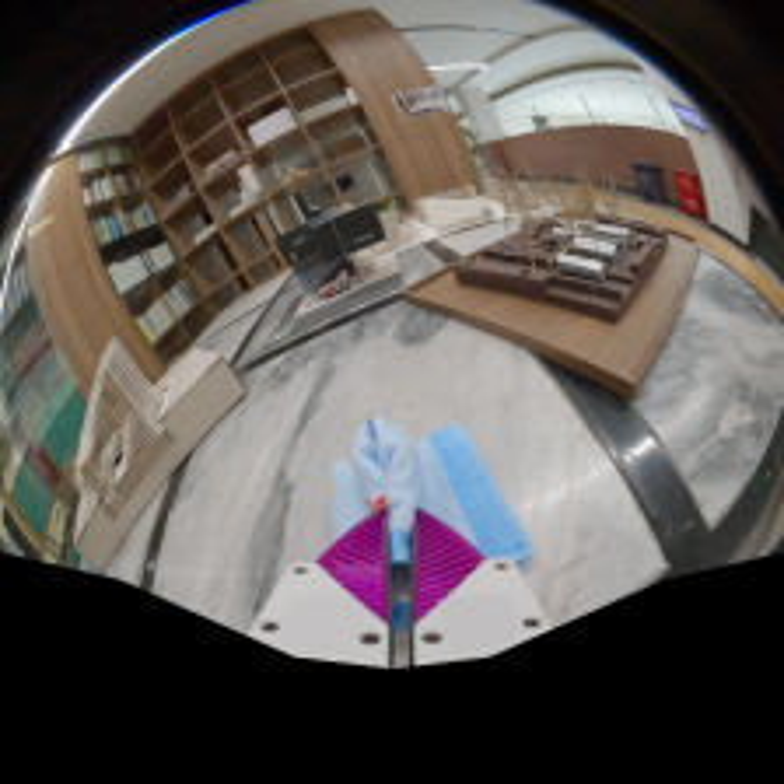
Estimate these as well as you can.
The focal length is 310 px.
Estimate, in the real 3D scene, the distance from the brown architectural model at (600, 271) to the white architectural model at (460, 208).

That's roughly 0.776 m.

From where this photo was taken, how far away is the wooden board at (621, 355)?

Approximately 0.246 m.

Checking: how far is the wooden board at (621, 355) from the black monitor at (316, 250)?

I get 0.762 m.

